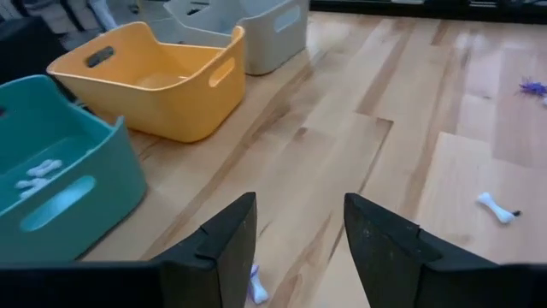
If an object sitting exactly at the photo's centre swapped places with the small white bone near (506, 216), which way would the small white bone near (506, 216) move, left or right?
=> Left
Assuming they are the same real size, which would fill less of this camera's frame, the small purple spider near (532, 88) or the small white bone near (506, 216)?
=> The small purple spider
